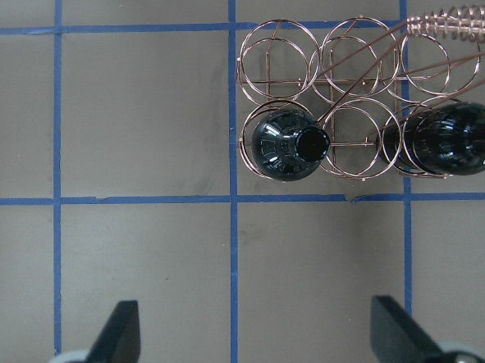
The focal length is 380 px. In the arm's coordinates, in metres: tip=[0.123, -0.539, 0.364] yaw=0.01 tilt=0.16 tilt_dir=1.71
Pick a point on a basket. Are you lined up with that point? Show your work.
Basket: pixel (345, 83)
Spot straight below the gripper: (240, 225)
Gap right in the picture ≈ 0.149 m
Gap up in the picture ≈ 0.192 m
Picture right, in the arm's axes = (cos(yaw), sin(yaw)) = (cos(0.01), sin(0.01)) = (1.000, 0.010)
Picture up, in the arm's axes = (-sin(yaw), cos(yaw)) = (-0.010, 1.000)
Move = gap right * picture right + gap up * picture up = 0.149 * (1.000, 0.010) + 0.192 * (-0.010, 1.000) = (0.147, 0.193) m
Goal = tip + move = (0.123, -0.539) + (0.147, 0.193) = (0.270, -0.346) m
Distance to move = sqrt(0.147^2 + 0.193^2) = 0.243 m
Lined up (within 0.02 m)? 0.243 >= 0.02, so no
